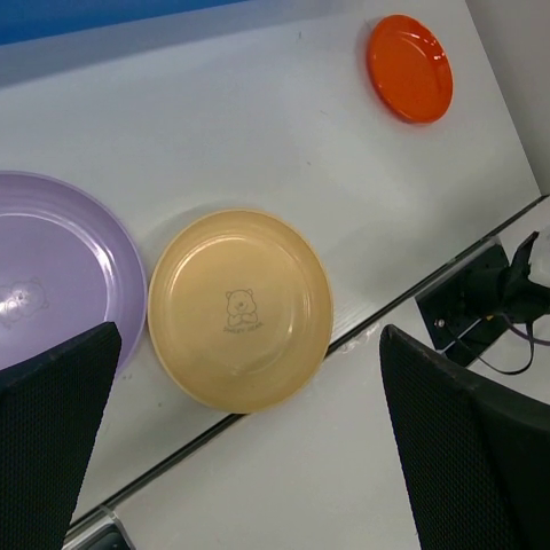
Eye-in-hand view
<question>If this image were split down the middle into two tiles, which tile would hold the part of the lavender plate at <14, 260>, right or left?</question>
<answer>left</answer>
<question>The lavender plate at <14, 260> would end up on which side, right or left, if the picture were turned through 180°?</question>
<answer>right</answer>
